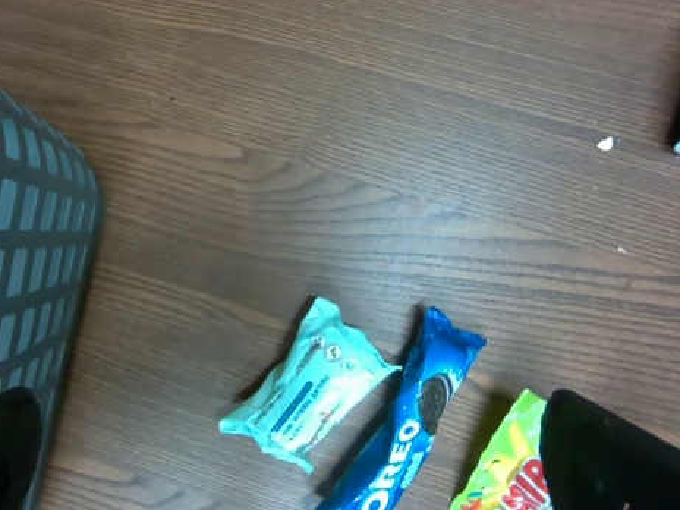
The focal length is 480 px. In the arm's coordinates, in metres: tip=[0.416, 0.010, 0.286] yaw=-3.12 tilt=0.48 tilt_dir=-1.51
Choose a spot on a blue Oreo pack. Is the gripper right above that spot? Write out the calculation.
Blue Oreo pack: at (375, 481)
Going straight down, the gripper lands at: (290, 297)
Error right in the picture ≈ 0.062 m
Error up in the picture ≈ -0.129 m
Picture right, in the arm's axes = (cos(yaw), sin(yaw)) = (cos(-3.12), sin(-3.12)) = (-1.000, -0.022)
Picture up, in the arm's axes = (-sin(yaw), cos(yaw)) = (0.022, -1.000)
Move = error right · picture right + error up · picture up = 0.062 · (-1.000, -0.022) + (-0.129) · (0.022, -1.000) = (-0.065, 0.128) m
New position = tip + move = (0.416, 0.010) + (-0.065, 0.128) = (0.351, 0.138) m
Distance to move = √((-0.065)² + 0.128²) = 0.144 m
Lined up (within 0.02 m)? 0.144 ≥ 0.02, so no
